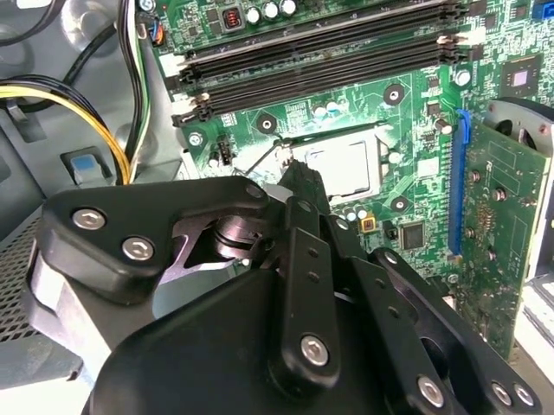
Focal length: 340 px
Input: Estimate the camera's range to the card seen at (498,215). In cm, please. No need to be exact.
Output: roughly 18 centimetres
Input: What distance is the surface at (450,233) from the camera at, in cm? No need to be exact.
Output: roughly 24 centimetres
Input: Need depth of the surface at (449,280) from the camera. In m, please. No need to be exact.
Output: roughly 0.27 metres
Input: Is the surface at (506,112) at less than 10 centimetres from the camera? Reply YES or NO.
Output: NO
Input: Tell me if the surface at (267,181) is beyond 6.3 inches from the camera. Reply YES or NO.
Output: YES
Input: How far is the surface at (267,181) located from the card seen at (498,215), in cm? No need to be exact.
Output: roughly 13 centimetres
